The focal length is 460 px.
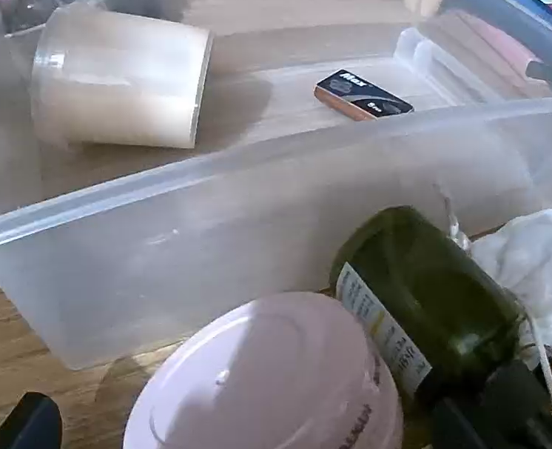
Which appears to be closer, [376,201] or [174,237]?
[174,237]

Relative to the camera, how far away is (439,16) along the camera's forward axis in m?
0.260

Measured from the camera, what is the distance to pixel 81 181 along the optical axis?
7.41 inches

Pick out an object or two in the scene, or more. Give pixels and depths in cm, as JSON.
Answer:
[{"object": "pink tin", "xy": [260, 418], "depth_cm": 7.7}]

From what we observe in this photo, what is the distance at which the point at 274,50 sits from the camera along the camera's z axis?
255mm

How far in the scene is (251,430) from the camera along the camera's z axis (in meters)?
0.076

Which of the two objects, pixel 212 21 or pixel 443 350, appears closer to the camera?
pixel 443 350

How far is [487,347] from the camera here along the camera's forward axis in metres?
0.108

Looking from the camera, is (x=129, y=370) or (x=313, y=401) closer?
(x=313, y=401)

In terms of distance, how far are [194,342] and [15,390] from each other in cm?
7.0

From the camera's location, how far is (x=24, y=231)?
0.256ft

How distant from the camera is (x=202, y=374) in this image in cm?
9.7

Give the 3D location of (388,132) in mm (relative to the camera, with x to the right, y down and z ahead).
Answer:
(27, -22, 106)

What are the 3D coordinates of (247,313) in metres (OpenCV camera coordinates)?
(-0.007, 0.022, 0.110)

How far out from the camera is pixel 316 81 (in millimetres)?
260

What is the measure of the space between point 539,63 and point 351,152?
6.70 inches

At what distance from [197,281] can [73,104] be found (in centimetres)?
9.0

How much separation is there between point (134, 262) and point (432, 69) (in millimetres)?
247
